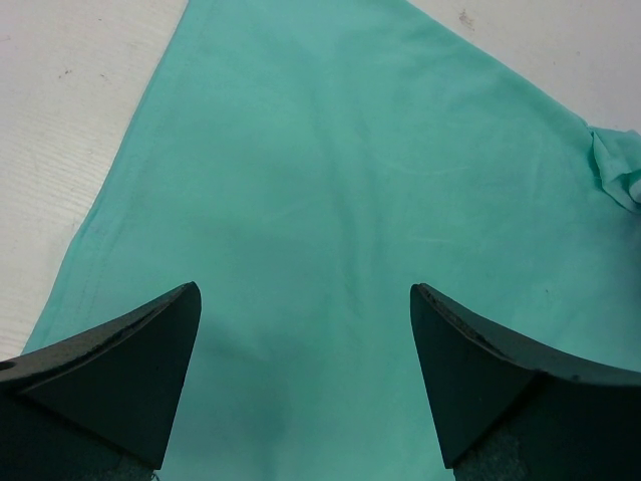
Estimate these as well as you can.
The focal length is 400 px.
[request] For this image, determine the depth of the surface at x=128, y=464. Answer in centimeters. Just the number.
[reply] 9.3
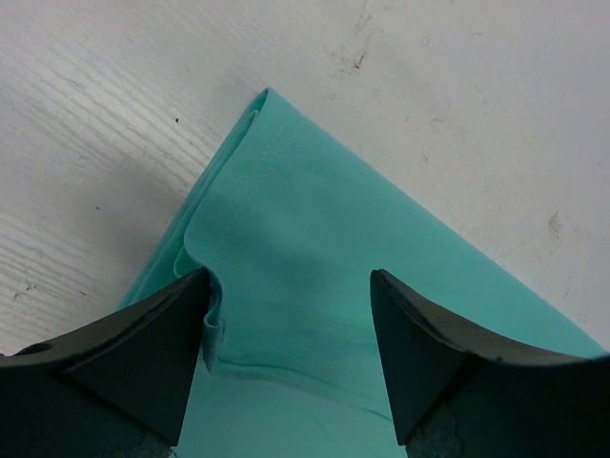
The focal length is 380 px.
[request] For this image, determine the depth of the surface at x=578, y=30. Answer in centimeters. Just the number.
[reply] 25.1
